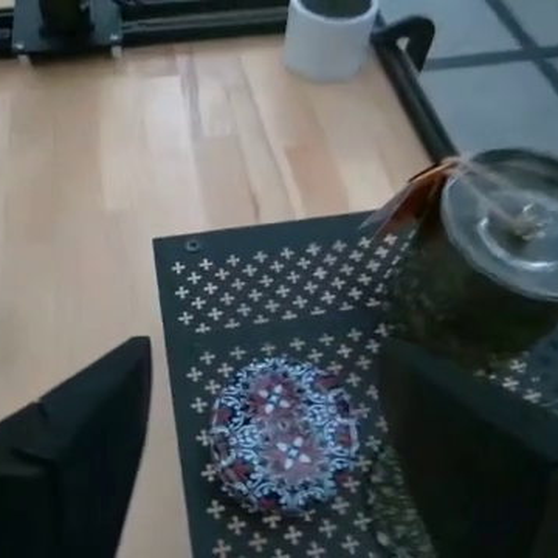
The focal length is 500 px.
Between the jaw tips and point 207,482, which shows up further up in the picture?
the jaw tips

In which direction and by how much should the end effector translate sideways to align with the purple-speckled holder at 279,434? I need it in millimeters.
right 12 millimeters

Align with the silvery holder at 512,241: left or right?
right

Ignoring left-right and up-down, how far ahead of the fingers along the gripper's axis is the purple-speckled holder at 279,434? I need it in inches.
2.8 inches

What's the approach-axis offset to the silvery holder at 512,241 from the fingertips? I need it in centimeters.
9.8 centimeters

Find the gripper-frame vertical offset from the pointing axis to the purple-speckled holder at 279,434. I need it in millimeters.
down 76 millimeters

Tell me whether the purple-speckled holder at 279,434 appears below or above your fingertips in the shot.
below

